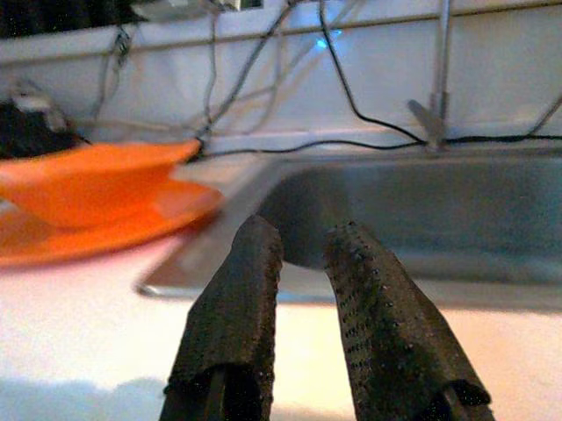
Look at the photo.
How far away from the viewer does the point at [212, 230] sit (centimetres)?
The depth is 31.3cm.
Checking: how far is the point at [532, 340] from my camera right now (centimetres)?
15.6cm from the camera.
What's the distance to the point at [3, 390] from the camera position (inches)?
It's about 6.4in away.
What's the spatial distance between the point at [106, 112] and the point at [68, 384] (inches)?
26.1in or so.
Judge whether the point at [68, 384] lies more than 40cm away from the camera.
no
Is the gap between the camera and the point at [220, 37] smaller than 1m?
yes
